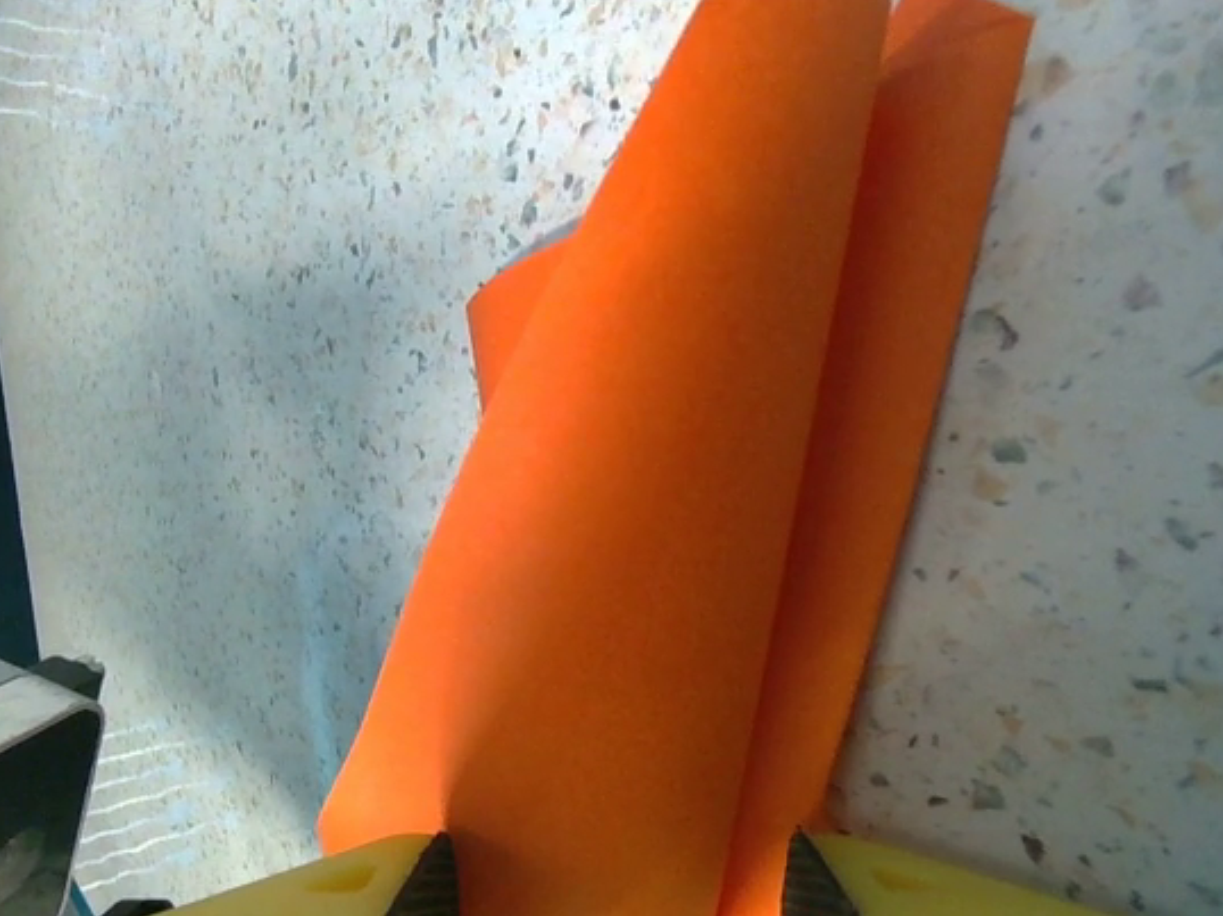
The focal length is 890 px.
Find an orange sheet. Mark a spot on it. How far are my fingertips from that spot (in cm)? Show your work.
Where the fingertips would meet: at (621, 878), depth ≈ 9.3 cm
Orange sheet: at (562, 714), depth ≈ 8.9 cm
Ahead = object depth − fingertip depth = 8.9 − 9.3 = -0.4 cm
Right of the fingertips ≈ -0.6 cm
Down from the fingertips ≈ -1.8 cm
Total distance = √(ahead² + right² + down²) = √((-0.4)² + (-0.6)² + (-1.8)²) = 1.9 cm
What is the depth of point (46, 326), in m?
0.401
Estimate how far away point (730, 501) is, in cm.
8.0
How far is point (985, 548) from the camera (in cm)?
7.9
